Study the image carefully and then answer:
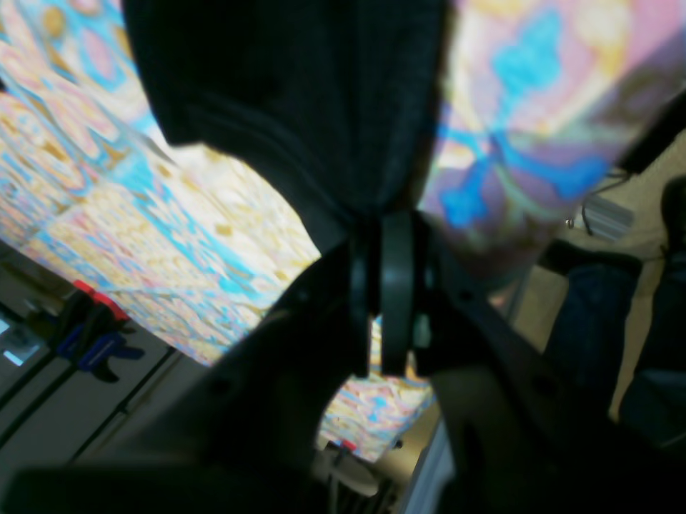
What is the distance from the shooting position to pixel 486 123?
0.267ft

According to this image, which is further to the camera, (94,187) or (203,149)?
(94,187)

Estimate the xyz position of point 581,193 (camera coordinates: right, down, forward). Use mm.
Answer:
(54, -14, 82)

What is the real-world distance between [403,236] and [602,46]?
0.175 feet

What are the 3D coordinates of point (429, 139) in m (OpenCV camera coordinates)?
(0.020, -0.028, 0.090)

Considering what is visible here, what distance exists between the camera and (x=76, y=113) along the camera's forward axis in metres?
0.199

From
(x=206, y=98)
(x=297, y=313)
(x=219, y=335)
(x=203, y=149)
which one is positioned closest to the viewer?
(x=297, y=313)

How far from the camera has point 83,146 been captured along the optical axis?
22.6cm

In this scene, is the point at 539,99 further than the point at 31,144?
No

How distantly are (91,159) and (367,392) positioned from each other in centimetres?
21.8

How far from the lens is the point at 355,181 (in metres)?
0.104

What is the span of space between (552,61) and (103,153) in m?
0.221

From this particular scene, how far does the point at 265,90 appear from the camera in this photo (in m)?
0.105

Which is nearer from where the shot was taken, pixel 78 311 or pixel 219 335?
pixel 219 335

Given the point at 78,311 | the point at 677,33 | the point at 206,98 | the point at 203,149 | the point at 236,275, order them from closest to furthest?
the point at 677,33, the point at 206,98, the point at 203,149, the point at 236,275, the point at 78,311

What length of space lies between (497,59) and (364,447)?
434mm

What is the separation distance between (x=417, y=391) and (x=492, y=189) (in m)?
0.163

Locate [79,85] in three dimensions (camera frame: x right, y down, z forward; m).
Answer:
(-0.108, -0.072, 0.176)

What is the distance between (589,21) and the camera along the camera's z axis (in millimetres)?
58

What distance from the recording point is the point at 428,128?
3.44 inches

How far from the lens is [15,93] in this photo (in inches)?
8.85

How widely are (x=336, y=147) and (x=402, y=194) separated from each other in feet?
0.068

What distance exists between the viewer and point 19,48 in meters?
0.184
